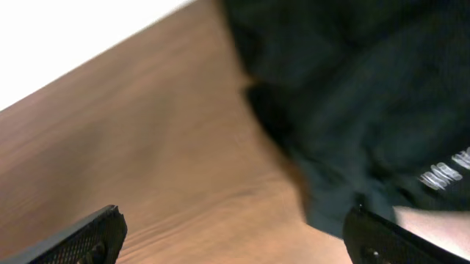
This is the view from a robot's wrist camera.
how far left-right is the fabric @ x=358, y=63 relative to the hand
Tell me briefly.
Should be 5.5 inches right.

in gripper frame, up/down to the fabric @ x=358, y=63? Answer in a sentence.
Shift 1.2 inches up to line up.

Determine the axial distance between the fingertips and the fabric @ x=358, y=63. Tell me briefly.
8.0 inches more.

